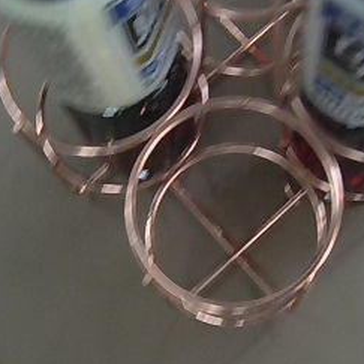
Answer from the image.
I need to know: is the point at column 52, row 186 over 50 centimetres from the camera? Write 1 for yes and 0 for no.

0

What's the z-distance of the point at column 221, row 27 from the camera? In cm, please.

That's 41.1 centimetres.

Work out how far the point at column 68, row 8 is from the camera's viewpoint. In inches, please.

10.1 inches.

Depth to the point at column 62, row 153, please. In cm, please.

39.9 centimetres, roughly.

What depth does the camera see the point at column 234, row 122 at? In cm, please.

39.9 centimetres or so.

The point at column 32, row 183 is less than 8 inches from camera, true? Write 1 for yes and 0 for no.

0

